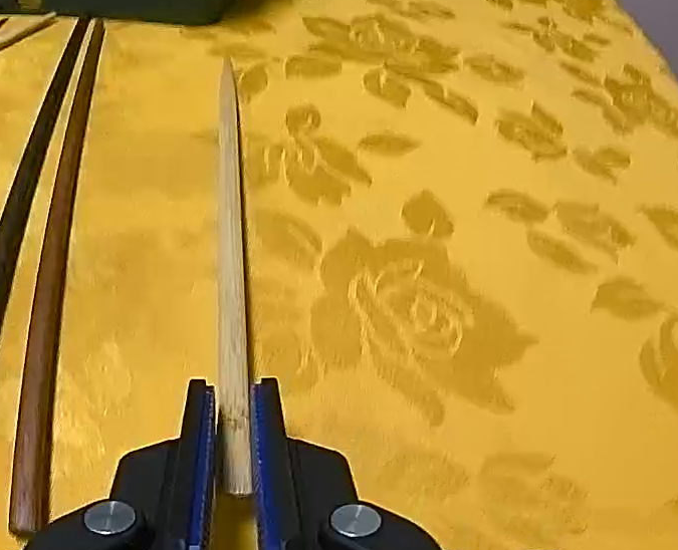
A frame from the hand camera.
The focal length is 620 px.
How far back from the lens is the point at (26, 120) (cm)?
21
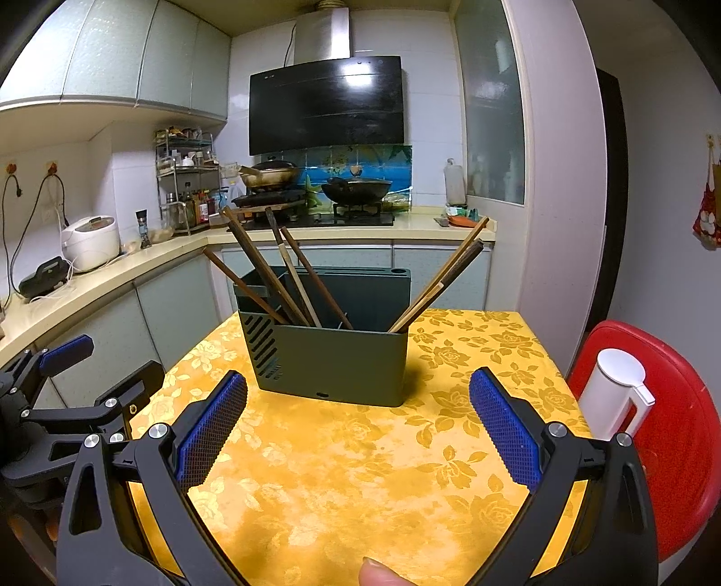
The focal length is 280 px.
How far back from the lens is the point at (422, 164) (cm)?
138
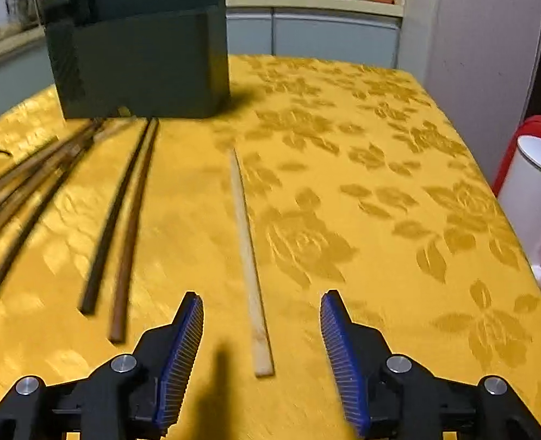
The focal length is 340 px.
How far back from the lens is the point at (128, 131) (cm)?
31
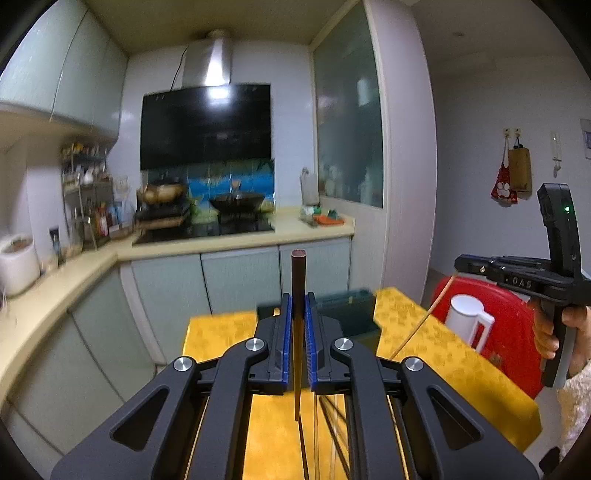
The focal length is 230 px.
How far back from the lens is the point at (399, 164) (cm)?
82
